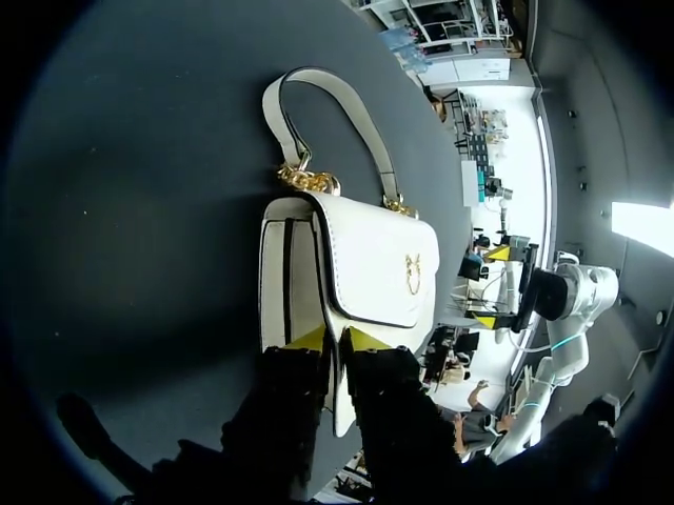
In the real scene, pixel (338, 87) and the bag @ (369, 263) are separated by 15.8 cm, point to point.
In the real scene, pixel (281, 258) and pixel (305, 102) are separated by 12.3 cm, point to point.
In the real scene, pixel (455, 382) and pixel (387, 169) are separated by 505.7 cm, point to point.
In the real scene, pixel (313, 122) and pixel (212, 291) are separated by 14.1 cm, point to point.
The estimated depth of the bag @ (369, 263) from the camera is 12.0 cm.
The camera sees pixel (212, 291) at a depth of 10.3 cm.
The depth of pixel (338, 87) minus the depth of pixel (281, 258) comes out to 4.4 cm.
The estimated depth of pixel (455, 382) from the camera is 360.6 cm.
